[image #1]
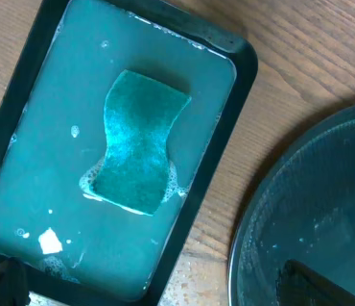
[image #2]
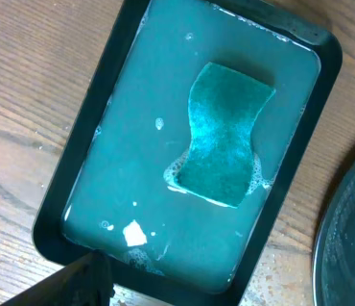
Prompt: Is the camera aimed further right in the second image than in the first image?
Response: No

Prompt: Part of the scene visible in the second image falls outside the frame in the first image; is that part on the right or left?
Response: Left

